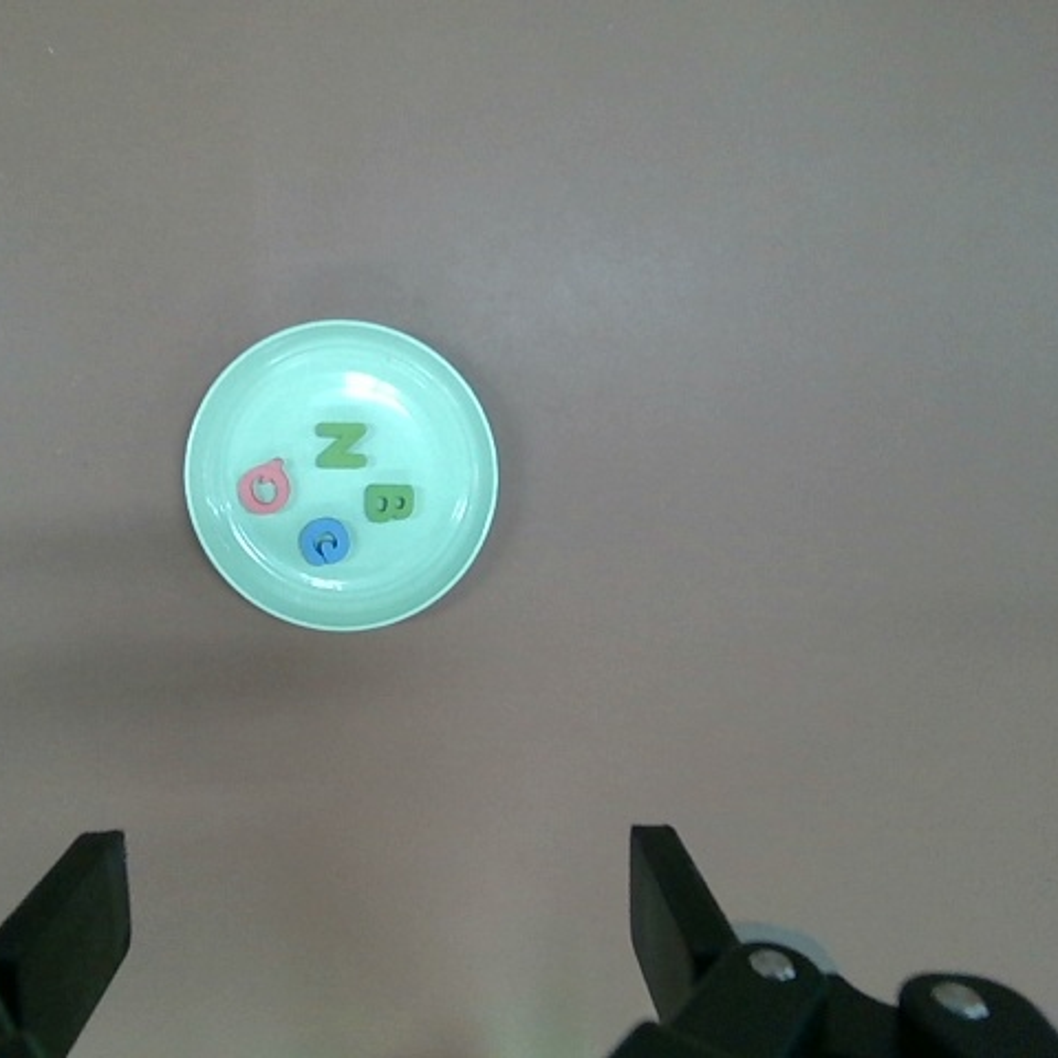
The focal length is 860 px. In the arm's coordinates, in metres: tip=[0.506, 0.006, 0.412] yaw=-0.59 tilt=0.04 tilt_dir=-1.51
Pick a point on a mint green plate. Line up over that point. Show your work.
Mint green plate: pixel (338, 457)
Spot straight below the gripper: (398, 532)
Gap right in the picture ~ -0.038 m
Gap up in the picture ~ 0.050 m
Picture right, in the arm's axes = (cos(yaw), sin(yaw)) = (cos(-0.59), sin(-0.59)) = (0.831, -0.556)
Picture up, in the arm's axes = (-sin(yaw), cos(yaw)) = (0.556, 0.831)
Move = gap right * picture right + gap up * picture up = -0.038 * (0.831, -0.556) + 0.050 * (0.556, 0.831) = (-0.004, 0.063) m
Target = tip + move = (0.506, 0.006) + (-0.004, 0.063) = (0.502, 0.069) m
Distance to move = sqrt((-0.004)**2 + 0.063**2) = 0.063 m
Lined up before moving (within 0.02 m)? 0.063 >= 0.02, so no
